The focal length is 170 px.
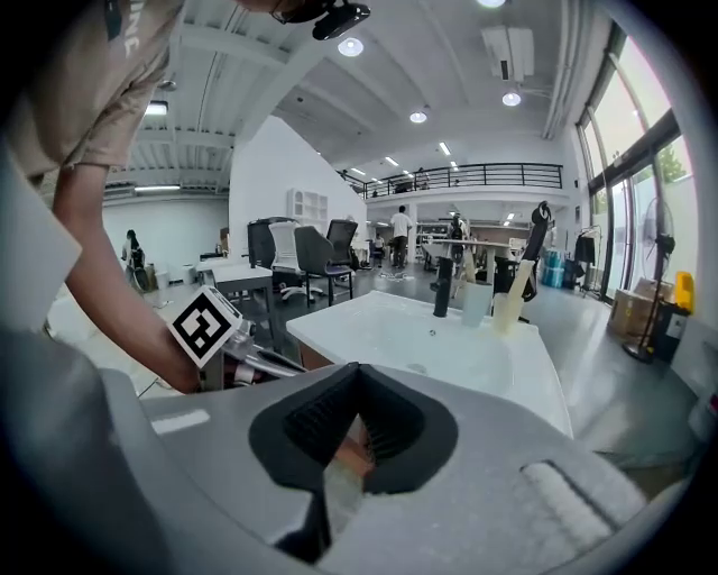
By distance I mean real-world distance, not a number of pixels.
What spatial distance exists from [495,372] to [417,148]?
23.900 feet

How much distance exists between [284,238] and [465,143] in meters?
6.50

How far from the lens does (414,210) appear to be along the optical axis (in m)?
5.33

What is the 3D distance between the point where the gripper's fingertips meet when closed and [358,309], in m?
0.42

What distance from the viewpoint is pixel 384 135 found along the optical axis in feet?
16.34

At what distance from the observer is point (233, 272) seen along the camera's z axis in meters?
1.14

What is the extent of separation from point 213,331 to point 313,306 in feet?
5.32

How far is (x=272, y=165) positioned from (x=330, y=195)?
5.137 feet

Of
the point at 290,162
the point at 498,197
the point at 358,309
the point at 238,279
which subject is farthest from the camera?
the point at 498,197

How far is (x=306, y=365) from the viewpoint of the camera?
0.43 meters

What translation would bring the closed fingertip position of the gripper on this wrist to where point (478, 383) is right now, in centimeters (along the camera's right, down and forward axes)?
(21.6, 11.8, 12.3)

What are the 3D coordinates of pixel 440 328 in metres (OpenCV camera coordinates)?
(0.219, 0.117, 0.411)

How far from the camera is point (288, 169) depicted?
2875mm

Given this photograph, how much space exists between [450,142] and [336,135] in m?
4.24

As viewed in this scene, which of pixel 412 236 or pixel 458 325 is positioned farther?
pixel 412 236

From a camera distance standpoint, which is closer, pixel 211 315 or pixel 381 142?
pixel 211 315

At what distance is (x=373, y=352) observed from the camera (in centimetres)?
32.2

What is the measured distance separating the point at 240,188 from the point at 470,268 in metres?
2.77

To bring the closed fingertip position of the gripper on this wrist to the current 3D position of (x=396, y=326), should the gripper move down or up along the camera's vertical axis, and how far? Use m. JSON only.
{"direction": "down", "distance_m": 0.056}

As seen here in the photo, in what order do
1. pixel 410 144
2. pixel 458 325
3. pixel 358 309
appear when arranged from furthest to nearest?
pixel 410 144
pixel 358 309
pixel 458 325

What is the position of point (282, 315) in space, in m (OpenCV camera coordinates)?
(-0.710, 0.293, 1.512)

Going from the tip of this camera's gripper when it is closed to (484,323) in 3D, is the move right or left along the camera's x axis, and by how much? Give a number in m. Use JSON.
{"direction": "right", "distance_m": 0.363}

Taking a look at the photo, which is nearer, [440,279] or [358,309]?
[440,279]

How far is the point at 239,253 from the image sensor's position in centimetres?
203.4

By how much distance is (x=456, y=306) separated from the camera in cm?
181.0

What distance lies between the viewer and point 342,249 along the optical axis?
2112mm

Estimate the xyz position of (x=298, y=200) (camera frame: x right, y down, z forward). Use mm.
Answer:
(-1174, -1691, 3119)
